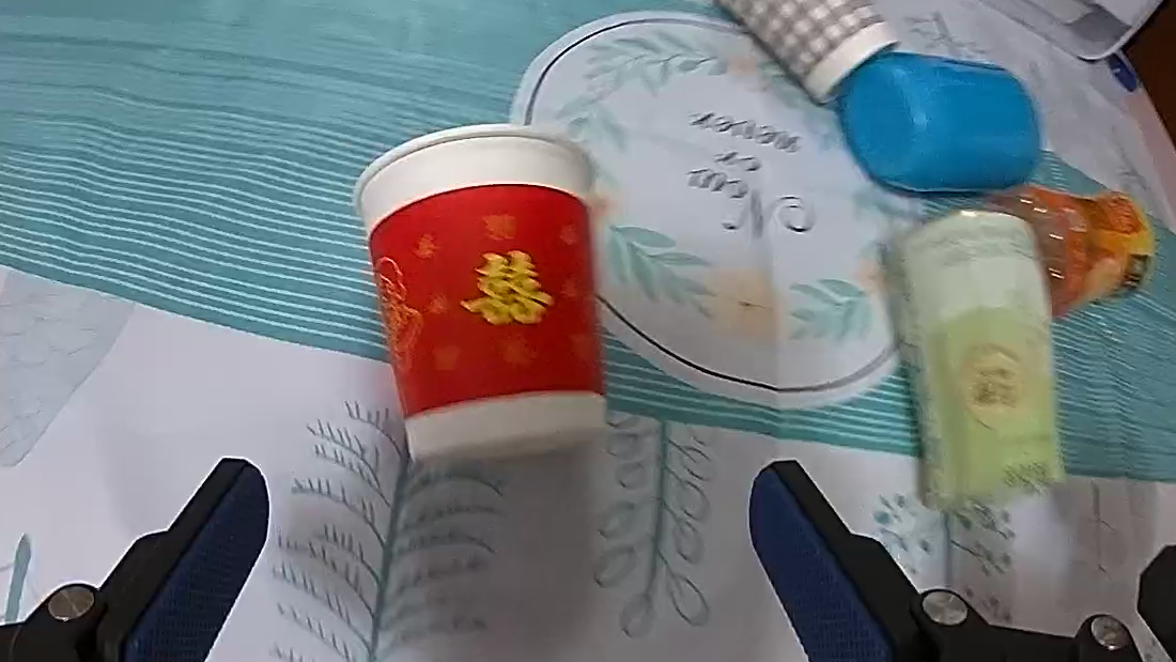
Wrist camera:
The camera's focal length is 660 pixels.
[INFO] camera proximity the red paper cup at (472, 215) vs the blue cup at (923, 123): red paper cup
[INFO] the red paper cup at (472, 215) measured width (centimeters): 5
[INFO] the red paper cup at (472, 215) maximum length (centimeters): 8
